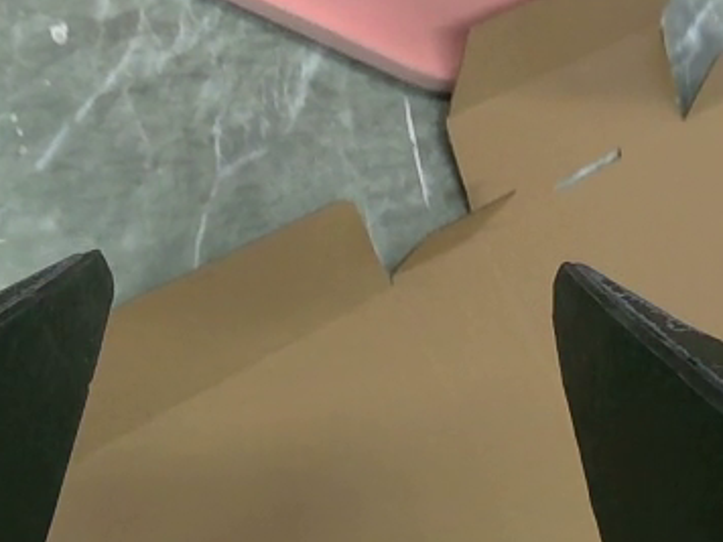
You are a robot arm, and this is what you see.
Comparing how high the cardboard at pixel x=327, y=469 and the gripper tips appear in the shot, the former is lower.
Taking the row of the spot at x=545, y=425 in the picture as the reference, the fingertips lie above it.
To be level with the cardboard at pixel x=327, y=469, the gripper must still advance 51 millimeters.
